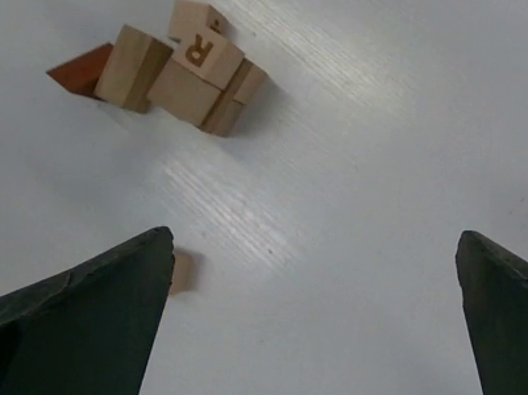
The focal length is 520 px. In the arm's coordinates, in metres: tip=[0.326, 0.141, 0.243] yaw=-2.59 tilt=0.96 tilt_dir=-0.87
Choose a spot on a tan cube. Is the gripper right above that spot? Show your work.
Tan cube: pixel (138, 57)
Where the gripper would land: (397, 224)
Error right in the picture ≈ -0.190 m
Error up in the picture ≈ 0.126 m
Picture right, in the arm's axes = (cos(yaw), sin(yaw)) = (cos(-2.59), sin(-2.59)) = (-0.852, -0.524)
Picture up, in the arm's axes = (-sin(yaw), cos(yaw)) = (0.524, -0.852)
Move = error right · picture right + error up · picture up = -0.190 · (-0.852, -0.524) + 0.126 · (0.524, -0.852) = (0.228, -0.008) m
Target = tip + move = (0.326, 0.141) + (0.228, -0.008) = (0.554, 0.133) m
Length of the move = √(0.228² + (-0.008)²) = 0.228 m
Lined up (within 0.02 m)? 0.228 ≥ 0.02, so no
